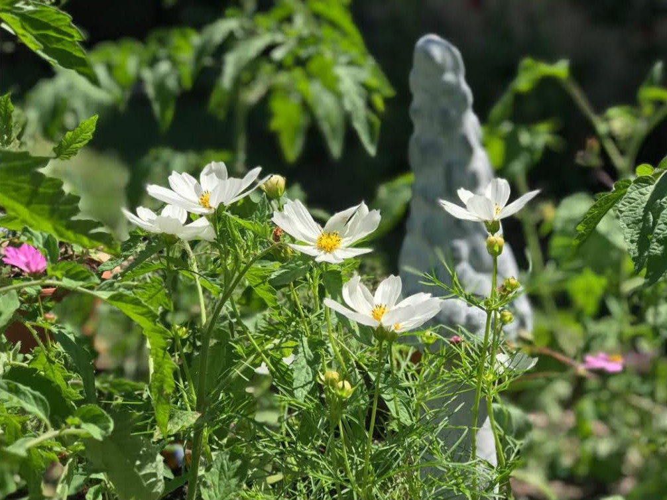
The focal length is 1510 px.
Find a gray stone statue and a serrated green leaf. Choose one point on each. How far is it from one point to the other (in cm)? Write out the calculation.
Gray stone statue: at (442, 231), depth: about 113.0 cm
Serrated green leaf: at (599, 211), depth: about 91.6 cm
Gap across the image: about 8.1 cm
Depth gap = 113.0 - 91.6 = 21.4 cm
Total distance = sqrt(gap across the image^2 + depth gap^2) = sqrt(8.1^2 + 21.4^2) = 22.9 cm
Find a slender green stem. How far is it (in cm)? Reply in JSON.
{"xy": [482, 367], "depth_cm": 88.0}
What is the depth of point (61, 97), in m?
1.688
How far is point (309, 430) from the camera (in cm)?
91.6
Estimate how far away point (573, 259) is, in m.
1.566
